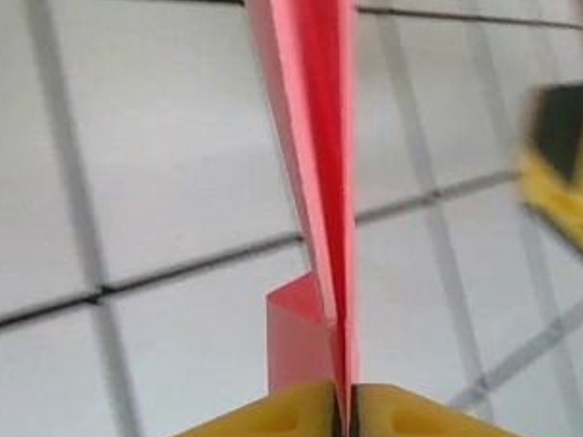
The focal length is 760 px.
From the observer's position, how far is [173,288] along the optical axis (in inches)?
10.29

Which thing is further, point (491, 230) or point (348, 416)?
point (491, 230)

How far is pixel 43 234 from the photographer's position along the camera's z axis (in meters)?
0.230

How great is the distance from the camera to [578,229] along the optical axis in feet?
0.647

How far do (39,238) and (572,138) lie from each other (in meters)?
0.152

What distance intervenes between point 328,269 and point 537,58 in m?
0.487

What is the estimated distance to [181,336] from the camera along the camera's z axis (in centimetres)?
26.0

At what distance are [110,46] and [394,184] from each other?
0.161 metres

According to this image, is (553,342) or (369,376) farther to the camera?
(553,342)

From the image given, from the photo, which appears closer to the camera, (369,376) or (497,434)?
(497,434)

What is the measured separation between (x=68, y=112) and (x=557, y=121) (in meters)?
0.149

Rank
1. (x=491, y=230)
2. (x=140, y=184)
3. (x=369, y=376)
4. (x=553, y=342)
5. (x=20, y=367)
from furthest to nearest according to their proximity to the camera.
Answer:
(x=553, y=342) → (x=491, y=230) → (x=369, y=376) → (x=140, y=184) → (x=20, y=367)

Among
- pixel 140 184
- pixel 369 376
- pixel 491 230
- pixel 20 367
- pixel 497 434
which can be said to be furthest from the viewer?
pixel 491 230

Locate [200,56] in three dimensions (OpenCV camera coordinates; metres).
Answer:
(-0.035, -0.062, 0.287)

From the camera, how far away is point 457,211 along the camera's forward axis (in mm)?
404

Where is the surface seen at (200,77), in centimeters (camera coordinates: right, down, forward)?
(-3.4, -5.4, 28.6)

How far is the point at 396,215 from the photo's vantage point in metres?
0.362

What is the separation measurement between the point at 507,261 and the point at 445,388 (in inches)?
3.95

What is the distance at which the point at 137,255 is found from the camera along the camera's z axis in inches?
9.94

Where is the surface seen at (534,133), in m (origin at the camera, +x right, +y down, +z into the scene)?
(0.059, -0.021, 0.181)

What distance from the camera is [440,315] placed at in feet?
1.228

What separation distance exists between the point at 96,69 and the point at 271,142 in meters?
0.082

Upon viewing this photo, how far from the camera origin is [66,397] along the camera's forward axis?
8.97 inches
